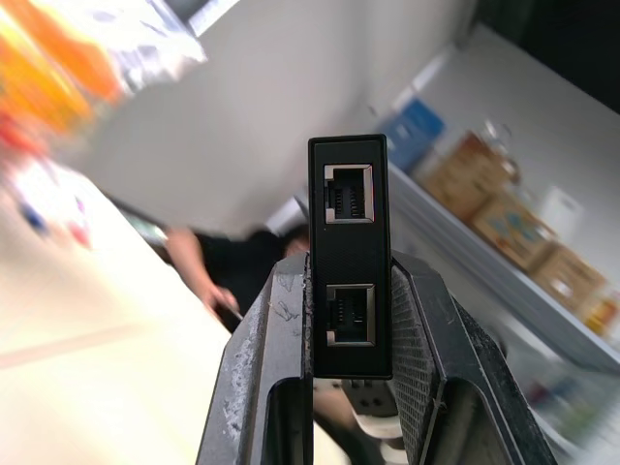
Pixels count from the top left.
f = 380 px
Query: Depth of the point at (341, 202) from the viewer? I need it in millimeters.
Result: 88 mm
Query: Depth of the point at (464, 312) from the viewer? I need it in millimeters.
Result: 70 mm
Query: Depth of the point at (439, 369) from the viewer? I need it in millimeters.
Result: 60 mm
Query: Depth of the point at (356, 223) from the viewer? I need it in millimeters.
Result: 86 mm
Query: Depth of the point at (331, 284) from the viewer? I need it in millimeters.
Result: 84 mm
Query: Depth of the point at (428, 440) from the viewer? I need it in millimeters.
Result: 66 mm
